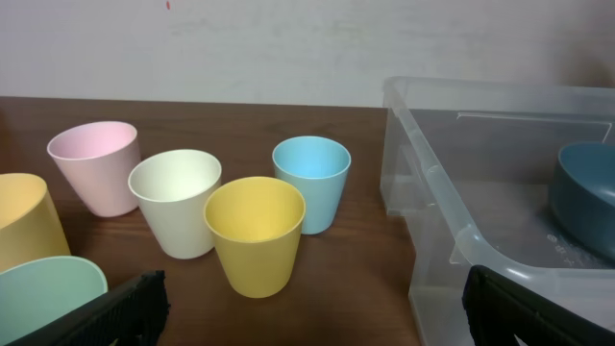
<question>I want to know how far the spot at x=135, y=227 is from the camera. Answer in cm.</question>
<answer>32.9 cm.</answer>
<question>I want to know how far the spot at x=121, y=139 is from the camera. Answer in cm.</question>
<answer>33.1 cm.</answer>
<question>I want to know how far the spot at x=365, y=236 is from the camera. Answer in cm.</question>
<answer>33.5 cm.</answer>
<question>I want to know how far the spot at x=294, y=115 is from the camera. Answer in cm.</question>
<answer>56.6 cm.</answer>
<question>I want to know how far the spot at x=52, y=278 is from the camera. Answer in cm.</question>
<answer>19.9 cm.</answer>
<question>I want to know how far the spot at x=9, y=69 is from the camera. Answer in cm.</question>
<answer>55.0 cm.</answer>
